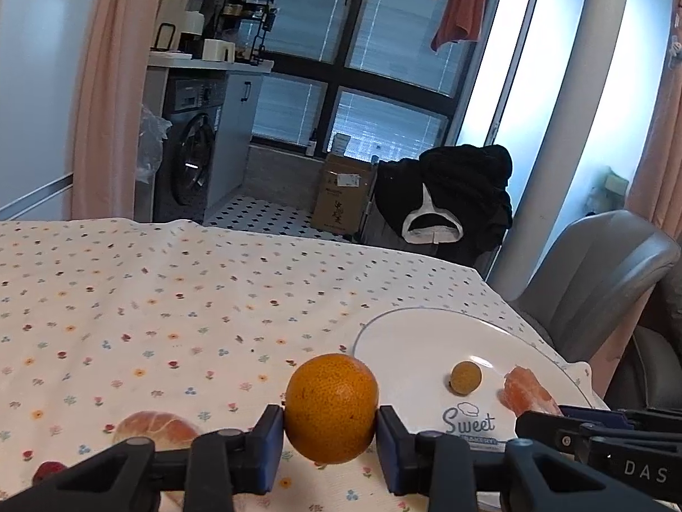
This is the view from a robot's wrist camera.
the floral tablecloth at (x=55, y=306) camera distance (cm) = 28.9
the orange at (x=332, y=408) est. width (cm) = 3.4
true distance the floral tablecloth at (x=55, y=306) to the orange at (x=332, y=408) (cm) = 27.3
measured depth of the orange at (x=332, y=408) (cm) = 14.2
